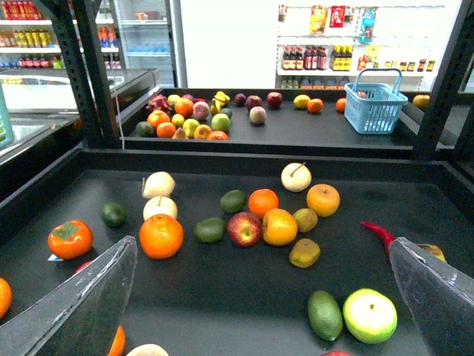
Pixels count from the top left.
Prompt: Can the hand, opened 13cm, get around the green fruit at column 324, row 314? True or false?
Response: True

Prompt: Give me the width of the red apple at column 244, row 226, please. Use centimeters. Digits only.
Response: 7.9

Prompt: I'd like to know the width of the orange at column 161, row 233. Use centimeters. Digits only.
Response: 9.3

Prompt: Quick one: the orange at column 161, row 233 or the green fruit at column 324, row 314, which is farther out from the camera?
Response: orange

